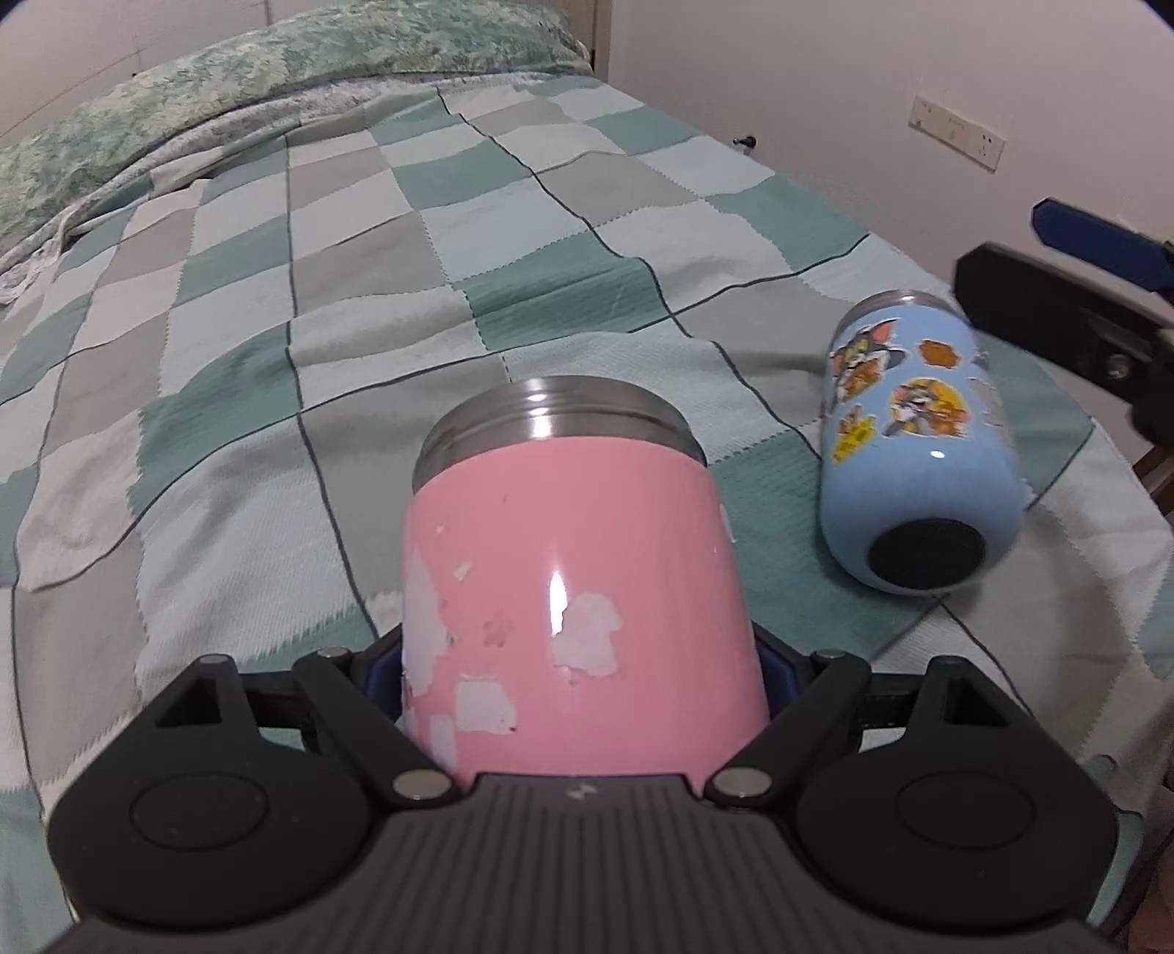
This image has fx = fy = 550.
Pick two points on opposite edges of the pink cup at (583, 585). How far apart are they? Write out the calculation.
Real size ≈ 6.6 cm
Opposite edges: (403, 585), (740, 585)
Size in pixels = 740 - 403 = 337 px
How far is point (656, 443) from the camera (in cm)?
10.8
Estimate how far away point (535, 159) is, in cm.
40.1
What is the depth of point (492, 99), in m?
0.526
